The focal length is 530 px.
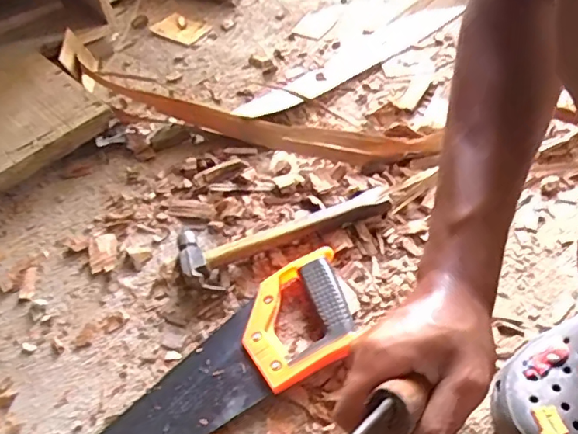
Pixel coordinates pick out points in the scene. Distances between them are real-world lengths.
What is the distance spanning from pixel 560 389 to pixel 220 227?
1.304 feet

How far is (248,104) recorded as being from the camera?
30.67 inches

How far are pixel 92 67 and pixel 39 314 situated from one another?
46.9 cm

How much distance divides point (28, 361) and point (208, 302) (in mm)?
192

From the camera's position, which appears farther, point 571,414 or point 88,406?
point 88,406

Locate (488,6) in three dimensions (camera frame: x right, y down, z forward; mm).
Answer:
(140, -145, 384)

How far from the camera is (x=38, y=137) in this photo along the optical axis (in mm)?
702

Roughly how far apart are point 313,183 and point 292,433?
0.312 metres

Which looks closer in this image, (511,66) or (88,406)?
(511,66)

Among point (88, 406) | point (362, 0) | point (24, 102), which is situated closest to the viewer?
point (88, 406)

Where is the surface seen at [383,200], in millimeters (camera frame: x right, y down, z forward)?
(110, -17, 612)

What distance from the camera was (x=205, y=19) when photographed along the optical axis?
0.970m

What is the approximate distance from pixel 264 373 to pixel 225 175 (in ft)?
0.946

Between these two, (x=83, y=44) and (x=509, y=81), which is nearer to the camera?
(x=509, y=81)

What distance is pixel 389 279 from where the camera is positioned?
56.4 centimetres

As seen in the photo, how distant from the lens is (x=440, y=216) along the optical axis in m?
0.356

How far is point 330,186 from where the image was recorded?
2.147 feet

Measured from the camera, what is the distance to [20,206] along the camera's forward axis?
2.274 ft

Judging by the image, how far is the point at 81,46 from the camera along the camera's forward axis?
86.7cm

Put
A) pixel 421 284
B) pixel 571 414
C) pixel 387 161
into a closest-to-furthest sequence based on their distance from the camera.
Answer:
pixel 421 284
pixel 571 414
pixel 387 161

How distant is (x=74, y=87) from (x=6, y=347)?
14.96 inches

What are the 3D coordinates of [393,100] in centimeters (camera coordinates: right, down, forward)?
(15.3, -16.5, 78.3)

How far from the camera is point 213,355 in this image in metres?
0.511
